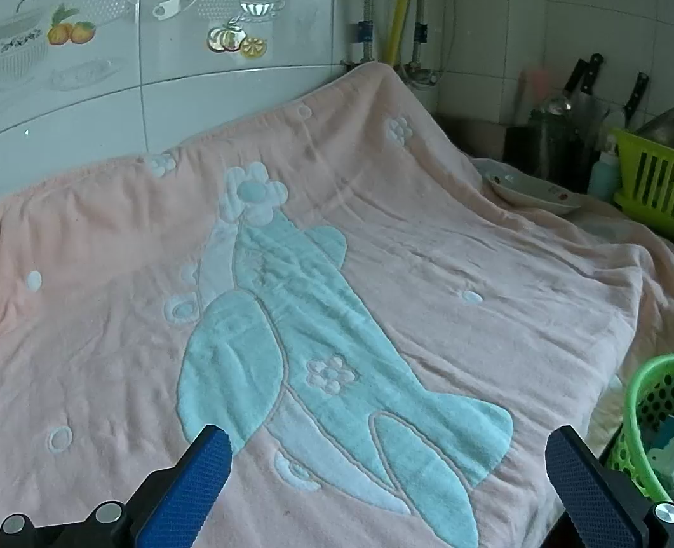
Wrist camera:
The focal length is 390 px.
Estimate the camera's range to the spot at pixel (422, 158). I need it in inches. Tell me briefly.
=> Estimated at 23.0 inches.
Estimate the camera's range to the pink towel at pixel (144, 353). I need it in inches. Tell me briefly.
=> Estimated at 12.2 inches.
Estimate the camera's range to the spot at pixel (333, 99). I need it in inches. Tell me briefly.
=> Estimated at 23.3 inches.
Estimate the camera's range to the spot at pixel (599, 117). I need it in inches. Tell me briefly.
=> Estimated at 24.8 inches.
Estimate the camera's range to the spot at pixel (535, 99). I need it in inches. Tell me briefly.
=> Estimated at 30.2 inches.
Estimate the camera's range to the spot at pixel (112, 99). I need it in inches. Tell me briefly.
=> Estimated at 15.9 inches.
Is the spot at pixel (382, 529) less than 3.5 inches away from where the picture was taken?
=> no
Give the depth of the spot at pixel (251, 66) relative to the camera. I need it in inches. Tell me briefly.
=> Estimated at 20.6 inches.
